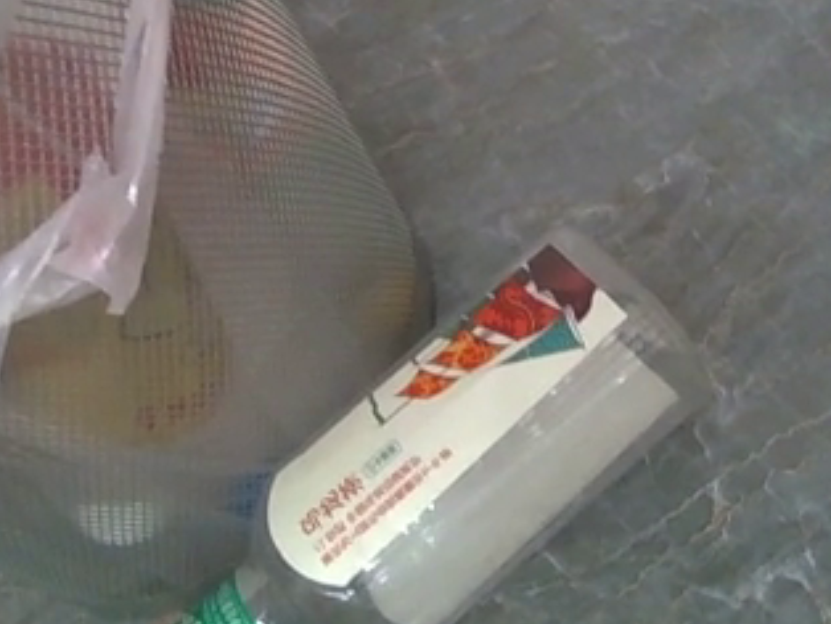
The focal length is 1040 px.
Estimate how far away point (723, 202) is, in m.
0.374
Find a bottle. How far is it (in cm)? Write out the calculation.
Pixel: (525, 408)
Opposite edges: (311, 444), (461, 615)
Size in pixels = √((461 − 311)² + (615 − 444)²) = 227 px
True size ≈ 6.7 cm
Distance = focal length × true size ÷ size in pixels = 1040 × 6.7 ÷ 227 = 30.7 cm
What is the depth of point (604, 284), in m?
0.293
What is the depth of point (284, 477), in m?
0.308
